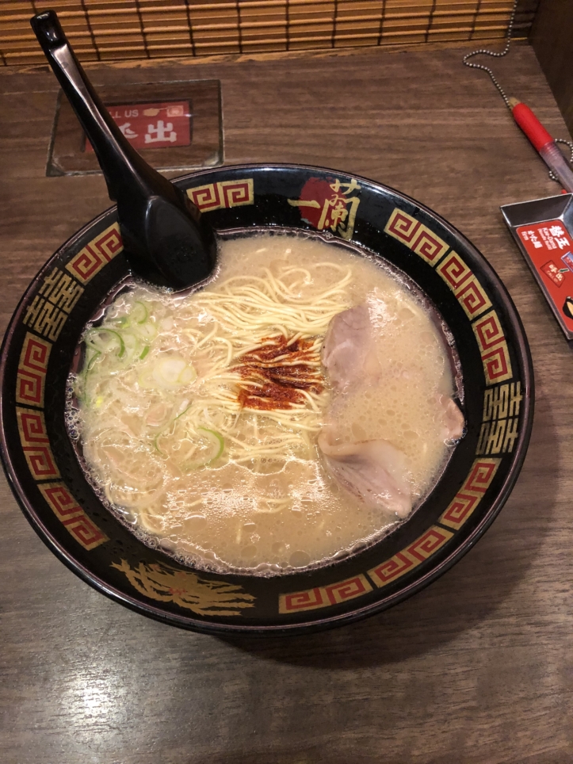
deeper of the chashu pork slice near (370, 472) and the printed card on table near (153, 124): printed card on table
